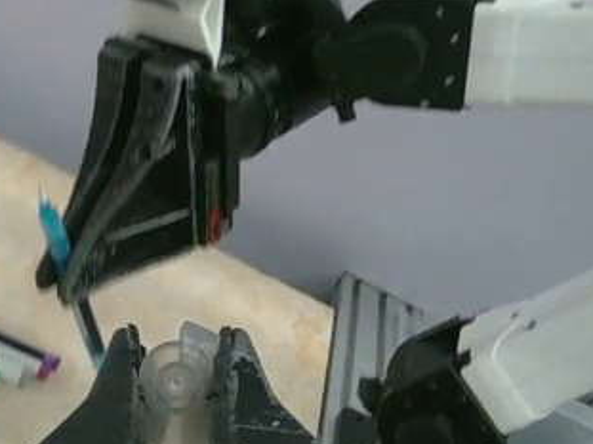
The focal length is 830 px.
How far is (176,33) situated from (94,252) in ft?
0.370

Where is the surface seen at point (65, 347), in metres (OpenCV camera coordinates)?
(-0.167, 0.091, 0.578)

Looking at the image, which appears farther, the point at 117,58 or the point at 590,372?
the point at 590,372

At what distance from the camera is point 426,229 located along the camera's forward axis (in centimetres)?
83.3

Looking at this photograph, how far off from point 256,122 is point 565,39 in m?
0.155

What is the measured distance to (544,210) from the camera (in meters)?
0.811

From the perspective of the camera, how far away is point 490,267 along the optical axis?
2.769 feet

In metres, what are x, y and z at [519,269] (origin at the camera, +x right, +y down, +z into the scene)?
(0.215, 0.047, 0.840)

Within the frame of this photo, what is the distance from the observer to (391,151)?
0.803 m

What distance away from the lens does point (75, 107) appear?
2.671ft

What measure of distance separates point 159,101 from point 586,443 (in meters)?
0.607

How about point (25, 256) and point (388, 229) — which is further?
point (388, 229)

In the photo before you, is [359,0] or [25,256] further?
[359,0]

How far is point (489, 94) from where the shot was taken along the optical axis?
0.428m

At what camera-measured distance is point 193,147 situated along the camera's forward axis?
39.9 centimetres

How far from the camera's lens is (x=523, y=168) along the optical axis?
31.31 inches

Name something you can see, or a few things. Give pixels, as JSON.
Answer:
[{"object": "clear pen cap", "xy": [182, 414]}]

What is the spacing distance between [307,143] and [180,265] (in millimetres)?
177
